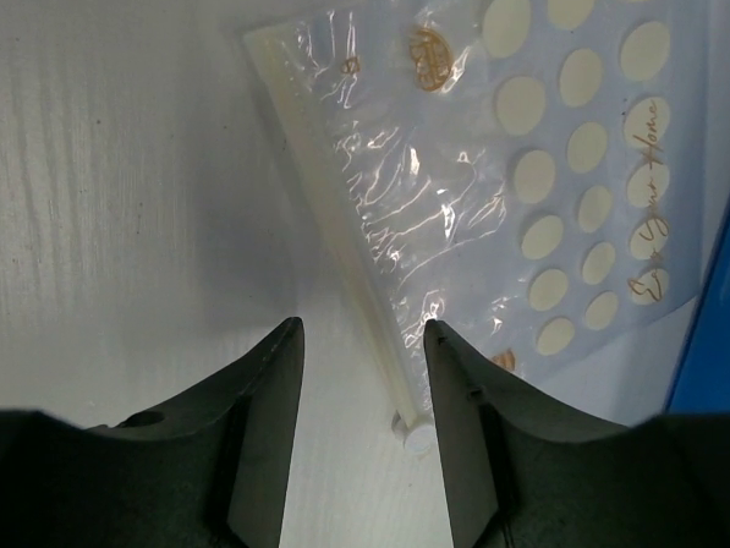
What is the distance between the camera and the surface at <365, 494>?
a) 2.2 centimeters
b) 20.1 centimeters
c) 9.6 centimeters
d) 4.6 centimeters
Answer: b) 20.1 centimeters
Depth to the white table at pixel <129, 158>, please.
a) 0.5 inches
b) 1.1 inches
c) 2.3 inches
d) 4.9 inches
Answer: d) 4.9 inches
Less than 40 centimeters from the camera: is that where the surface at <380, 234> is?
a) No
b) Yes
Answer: b) Yes
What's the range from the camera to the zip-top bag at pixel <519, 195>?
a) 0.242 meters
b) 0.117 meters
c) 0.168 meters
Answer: c) 0.168 meters
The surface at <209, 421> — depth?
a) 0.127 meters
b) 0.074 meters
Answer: b) 0.074 meters
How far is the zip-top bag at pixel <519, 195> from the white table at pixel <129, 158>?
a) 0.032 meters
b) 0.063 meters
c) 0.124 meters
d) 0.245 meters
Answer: c) 0.124 meters
